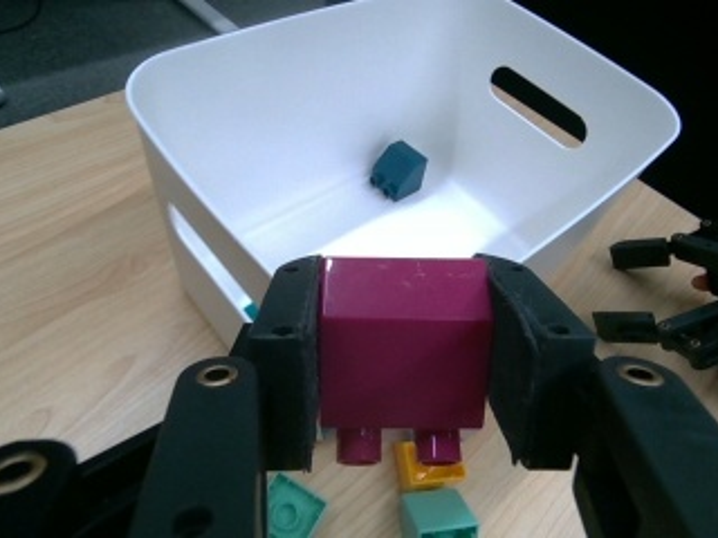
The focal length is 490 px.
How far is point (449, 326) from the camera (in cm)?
8.9
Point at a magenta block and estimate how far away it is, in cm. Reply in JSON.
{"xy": [407, 341], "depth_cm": 9.0}
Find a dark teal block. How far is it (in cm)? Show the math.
Location: (396, 169)
Endpoints: (383, 193), (416, 150)
Span in pixels = sqrt((416 - 383)^2 + (193 - 150)^2) = 54 px
True span ≈ 4.2 cm
Depth = focal length * true span / span in pixels = 490 * 4.2 / 54 = 38.1 cm
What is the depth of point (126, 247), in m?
0.337
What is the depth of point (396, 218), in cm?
38.6
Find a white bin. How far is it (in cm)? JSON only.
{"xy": [245, 135], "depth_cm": 29.7}
